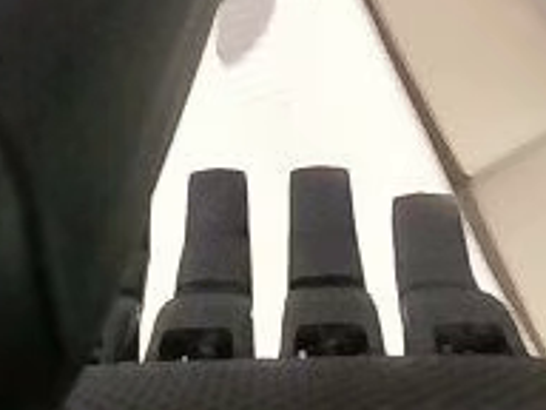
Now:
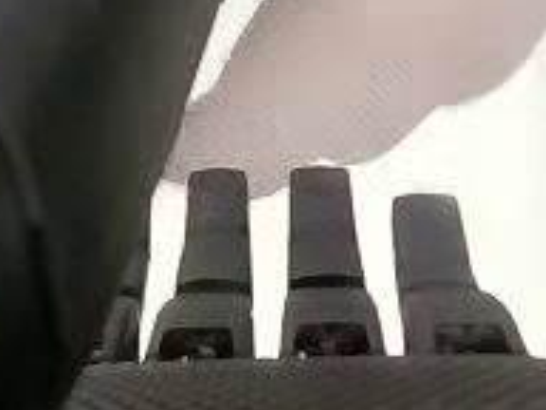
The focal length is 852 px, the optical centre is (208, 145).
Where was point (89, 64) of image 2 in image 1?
on the gripper
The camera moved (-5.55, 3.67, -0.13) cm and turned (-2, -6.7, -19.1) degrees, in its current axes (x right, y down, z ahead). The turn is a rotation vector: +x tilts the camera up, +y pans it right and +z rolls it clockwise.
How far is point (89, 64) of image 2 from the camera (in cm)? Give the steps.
Match in image 1: it moves with the camera, so can't triangulate
Depth by eye ≈ 6.1 cm
